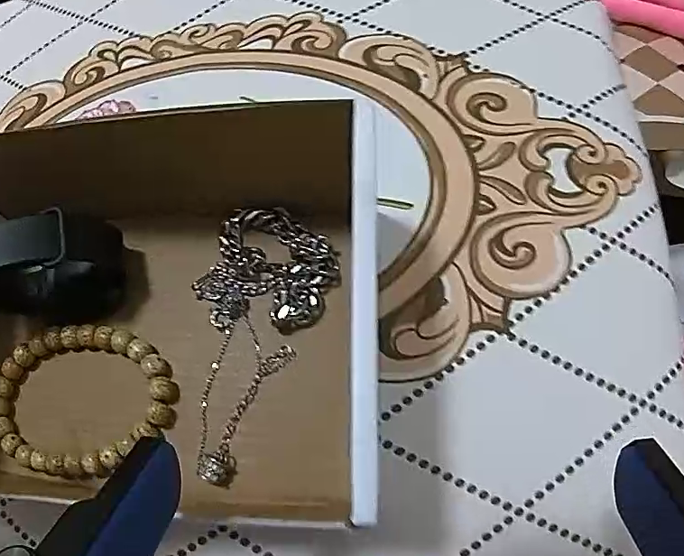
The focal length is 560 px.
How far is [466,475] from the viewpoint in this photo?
0.612 ft

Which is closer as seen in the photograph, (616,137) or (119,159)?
(119,159)

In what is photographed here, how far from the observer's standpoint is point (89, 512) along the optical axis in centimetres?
8.3

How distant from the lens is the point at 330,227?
0.220m

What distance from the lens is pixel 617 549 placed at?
0.170 m

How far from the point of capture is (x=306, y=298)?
0.692 feet

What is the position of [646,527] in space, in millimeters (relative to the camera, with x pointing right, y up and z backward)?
(57, -48, -86)

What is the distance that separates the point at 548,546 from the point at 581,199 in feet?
0.467

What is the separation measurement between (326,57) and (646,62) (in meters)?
0.455

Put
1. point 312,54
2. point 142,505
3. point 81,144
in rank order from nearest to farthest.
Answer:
1. point 142,505
2. point 81,144
3. point 312,54

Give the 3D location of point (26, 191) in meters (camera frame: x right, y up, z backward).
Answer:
(-0.133, 0.036, -0.206)

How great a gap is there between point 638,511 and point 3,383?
232 millimetres

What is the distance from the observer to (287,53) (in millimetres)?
263

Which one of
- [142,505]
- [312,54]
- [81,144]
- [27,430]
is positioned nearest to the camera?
[142,505]

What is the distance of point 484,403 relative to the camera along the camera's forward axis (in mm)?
195

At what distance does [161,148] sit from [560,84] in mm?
185

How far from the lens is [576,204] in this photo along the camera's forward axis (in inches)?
8.68

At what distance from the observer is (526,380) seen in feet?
0.646

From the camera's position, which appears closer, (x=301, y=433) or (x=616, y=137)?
(x=301, y=433)

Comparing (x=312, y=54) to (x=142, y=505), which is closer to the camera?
(x=142, y=505)

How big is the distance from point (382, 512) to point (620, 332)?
0.115 meters

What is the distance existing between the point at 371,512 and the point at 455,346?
0.096m

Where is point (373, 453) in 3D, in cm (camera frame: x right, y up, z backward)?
(0.7, -4.1, -12.4)
